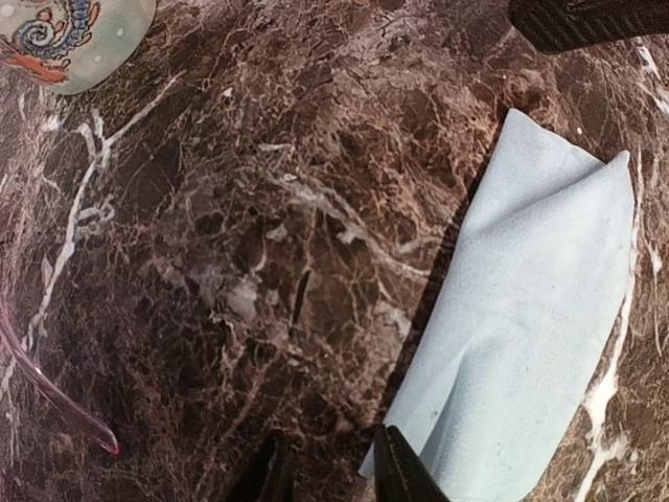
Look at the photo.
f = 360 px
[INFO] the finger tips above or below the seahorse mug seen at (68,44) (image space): below
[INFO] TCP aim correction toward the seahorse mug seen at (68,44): left by 108 mm and up by 123 mm
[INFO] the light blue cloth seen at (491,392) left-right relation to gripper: right
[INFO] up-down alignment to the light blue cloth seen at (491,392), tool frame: up by 7 mm
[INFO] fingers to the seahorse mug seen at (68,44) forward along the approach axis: 65 mm
